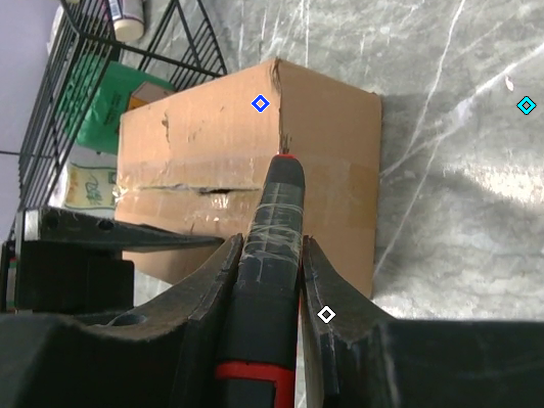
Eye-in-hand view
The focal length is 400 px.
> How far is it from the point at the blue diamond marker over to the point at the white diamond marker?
around 19.5 cm
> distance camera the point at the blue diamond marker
around 25.9 cm
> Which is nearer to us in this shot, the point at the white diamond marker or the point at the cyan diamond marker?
the point at the white diamond marker
